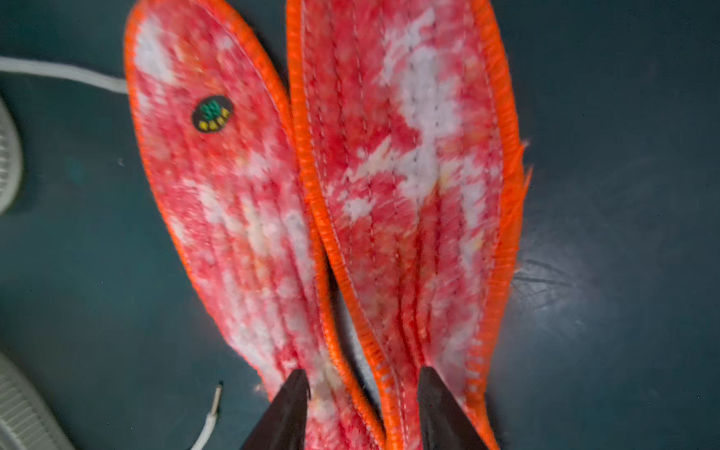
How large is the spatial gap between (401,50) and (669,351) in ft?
0.46

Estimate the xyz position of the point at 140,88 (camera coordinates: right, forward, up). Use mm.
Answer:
(-88, 108, 51)

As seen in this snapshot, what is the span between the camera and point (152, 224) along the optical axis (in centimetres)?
13.8

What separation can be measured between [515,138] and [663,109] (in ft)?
0.15

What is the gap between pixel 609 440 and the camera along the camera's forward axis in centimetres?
11.6

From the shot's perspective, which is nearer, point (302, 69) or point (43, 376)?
point (302, 69)

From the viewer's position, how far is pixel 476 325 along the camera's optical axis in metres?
0.10

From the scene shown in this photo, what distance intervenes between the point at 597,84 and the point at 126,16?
18.0cm

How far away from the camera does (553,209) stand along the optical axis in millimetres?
101

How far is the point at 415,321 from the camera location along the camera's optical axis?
10.7 centimetres

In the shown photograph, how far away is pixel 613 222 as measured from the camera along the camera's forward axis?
9.9 centimetres

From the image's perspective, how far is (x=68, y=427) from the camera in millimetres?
197

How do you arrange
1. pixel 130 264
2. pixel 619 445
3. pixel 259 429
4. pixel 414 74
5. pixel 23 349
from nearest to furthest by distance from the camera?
1. pixel 259 429
2. pixel 414 74
3. pixel 619 445
4. pixel 130 264
5. pixel 23 349

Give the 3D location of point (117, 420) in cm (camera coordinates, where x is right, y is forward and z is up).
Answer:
(-16.7, 18.2, -12.5)

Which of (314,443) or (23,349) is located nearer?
(314,443)

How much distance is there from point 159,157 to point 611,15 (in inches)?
6.44

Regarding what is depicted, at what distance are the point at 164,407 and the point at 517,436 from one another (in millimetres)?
200

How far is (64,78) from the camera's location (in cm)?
13.0

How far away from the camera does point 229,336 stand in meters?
0.12

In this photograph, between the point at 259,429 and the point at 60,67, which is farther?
the point at 60,67

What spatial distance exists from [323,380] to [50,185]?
0.18 meters

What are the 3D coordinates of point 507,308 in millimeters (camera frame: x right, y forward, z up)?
(58, 112, -31)

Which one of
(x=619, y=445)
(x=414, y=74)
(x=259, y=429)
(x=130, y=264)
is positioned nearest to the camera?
(x=259, y=429)
